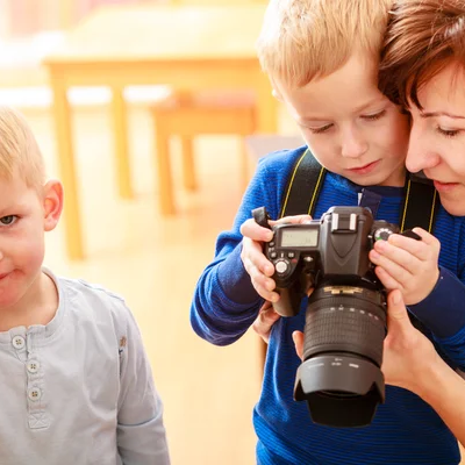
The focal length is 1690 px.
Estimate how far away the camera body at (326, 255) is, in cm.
152.1
